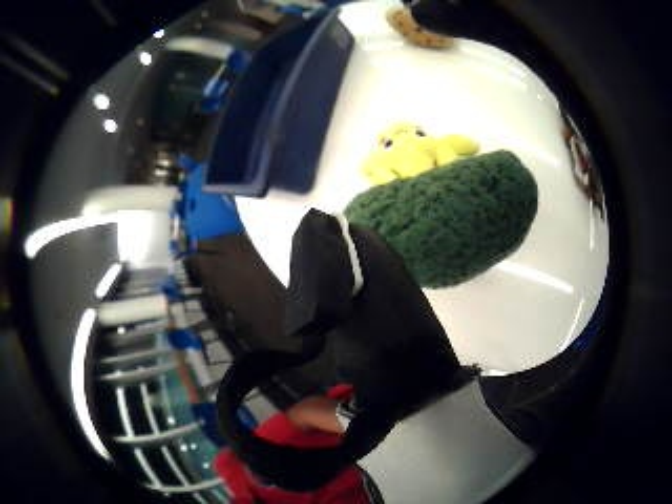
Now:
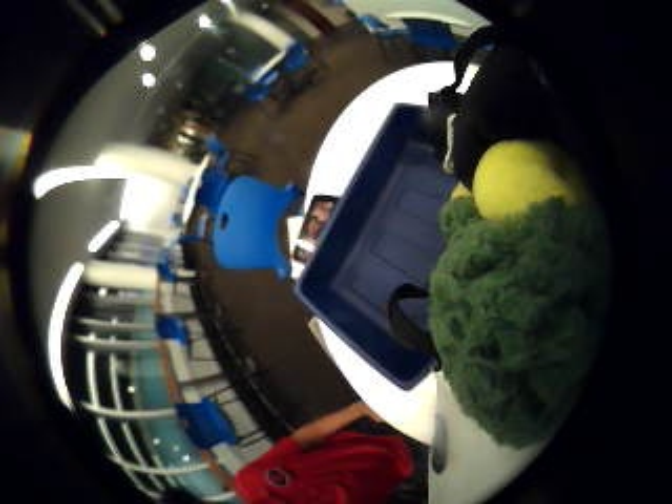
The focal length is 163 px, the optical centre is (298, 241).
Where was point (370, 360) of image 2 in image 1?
[237, 189]
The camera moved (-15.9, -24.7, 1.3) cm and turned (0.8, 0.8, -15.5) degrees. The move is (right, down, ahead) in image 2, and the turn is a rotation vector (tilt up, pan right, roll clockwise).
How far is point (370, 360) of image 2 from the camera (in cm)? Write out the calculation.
Same point in image 1: (237, 189)
Lens distortion: too large to triangulate
Depth ≈ 18.2 cm
